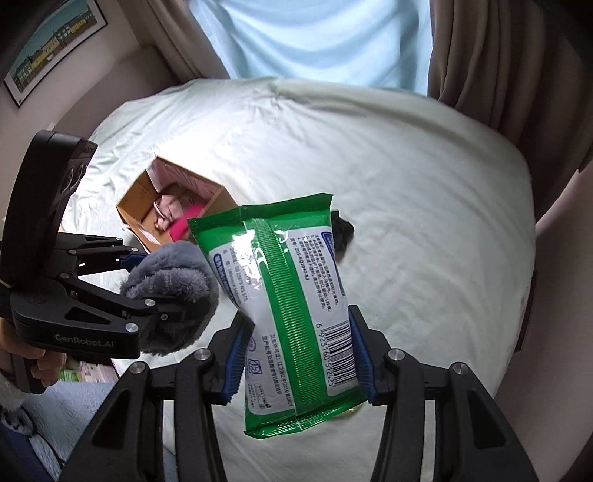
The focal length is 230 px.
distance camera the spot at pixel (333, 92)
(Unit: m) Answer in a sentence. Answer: Looking through the camera, the spot at pixel (333, 92) is about 0.516 metres away.
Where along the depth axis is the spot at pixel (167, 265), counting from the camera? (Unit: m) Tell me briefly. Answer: The depth of the spot at pixel (167, 265) is 0.128 metres.
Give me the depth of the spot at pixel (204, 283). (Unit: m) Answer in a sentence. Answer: In camera coordinates, the spot at pixel (204, 283) has a depth of 0.132 metres.
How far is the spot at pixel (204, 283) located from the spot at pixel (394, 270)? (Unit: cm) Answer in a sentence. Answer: Measured point to point, the spot at pixel (204, 283) and the spot at pixel (394, 270) are 28.6 centimetres apart.
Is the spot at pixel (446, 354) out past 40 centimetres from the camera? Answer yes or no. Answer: No
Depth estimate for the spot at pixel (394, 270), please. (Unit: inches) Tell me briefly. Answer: The depth of the spot at pixel (394, 270) is 13.0 inches.
